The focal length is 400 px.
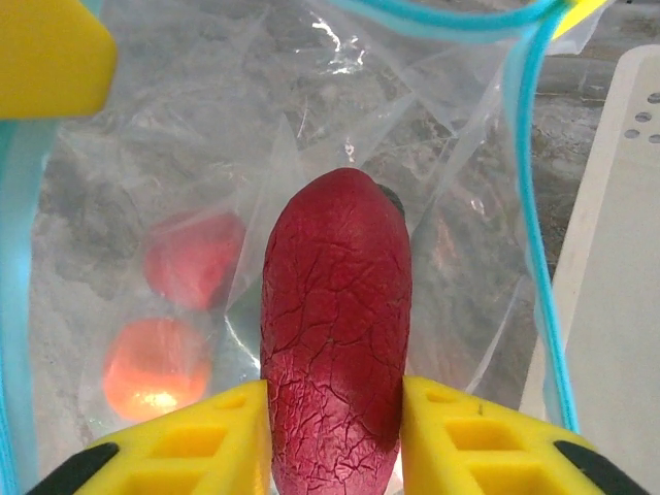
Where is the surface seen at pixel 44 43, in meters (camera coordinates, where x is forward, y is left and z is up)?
(0.062, 0.045, 0.032)

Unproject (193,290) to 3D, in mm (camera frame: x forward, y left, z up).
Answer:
(254, 87, -27)

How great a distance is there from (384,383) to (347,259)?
27 millimetres

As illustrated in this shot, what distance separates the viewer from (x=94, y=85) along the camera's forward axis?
0.073 metres

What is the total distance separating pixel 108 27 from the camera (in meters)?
0.493

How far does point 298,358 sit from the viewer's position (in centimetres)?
8.4

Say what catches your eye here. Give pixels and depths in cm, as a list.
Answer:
- dark red slice [335, 320]: 8.3 cm

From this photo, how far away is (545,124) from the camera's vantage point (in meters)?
0.318

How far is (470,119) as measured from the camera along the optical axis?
333 millimetres

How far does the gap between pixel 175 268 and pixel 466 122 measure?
253 mm

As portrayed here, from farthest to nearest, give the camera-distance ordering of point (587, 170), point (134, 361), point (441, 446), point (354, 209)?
point (134, 361) > point (587, 170) > point (354, 209) > point (441, 446)

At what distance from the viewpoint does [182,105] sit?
403mm

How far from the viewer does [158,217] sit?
1.129 feet

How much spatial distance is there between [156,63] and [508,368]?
1.496 ft

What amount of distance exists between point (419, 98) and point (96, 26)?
320mm

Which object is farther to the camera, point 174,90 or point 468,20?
point 174,90

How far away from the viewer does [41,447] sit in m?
0.272

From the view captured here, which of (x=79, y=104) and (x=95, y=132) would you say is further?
(x=95, y=132)
